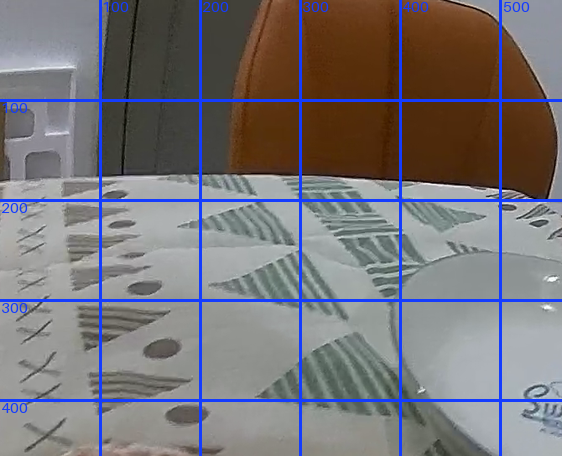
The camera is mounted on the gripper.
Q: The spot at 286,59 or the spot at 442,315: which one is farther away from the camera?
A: The farther one is the spot at 286,59.
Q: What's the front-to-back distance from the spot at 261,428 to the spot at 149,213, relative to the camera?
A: It's 17.0 centimetres deeper.
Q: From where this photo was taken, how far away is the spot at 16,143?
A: That's 153.9 centimetres.
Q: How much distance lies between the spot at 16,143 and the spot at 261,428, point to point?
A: 149.1 centimetres or so.
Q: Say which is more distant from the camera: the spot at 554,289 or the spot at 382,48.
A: The spot at 382,48.
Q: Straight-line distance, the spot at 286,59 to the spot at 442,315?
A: It comes to 44.0 centimetres.
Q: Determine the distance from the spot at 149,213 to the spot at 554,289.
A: Just about 27.3 centimetres.
